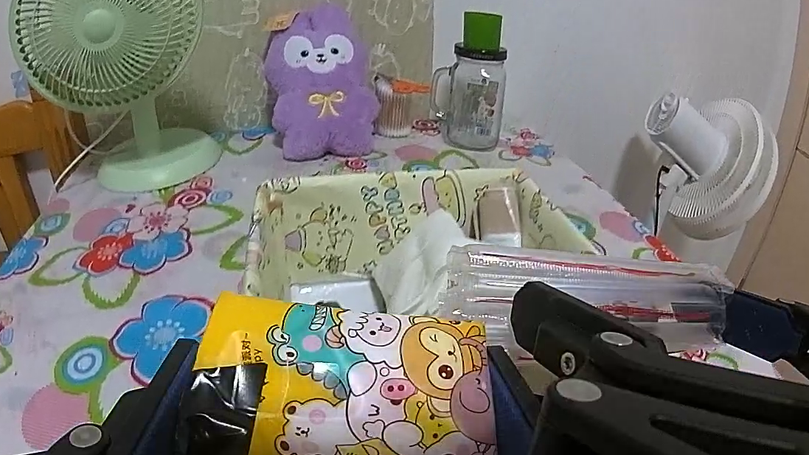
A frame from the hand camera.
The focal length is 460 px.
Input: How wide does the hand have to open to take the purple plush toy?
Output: 4.7 in
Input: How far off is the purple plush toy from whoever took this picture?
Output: 21.4 in
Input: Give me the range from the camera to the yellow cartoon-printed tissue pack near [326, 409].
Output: 3.7 in
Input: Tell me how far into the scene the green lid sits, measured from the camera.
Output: 20.2 in
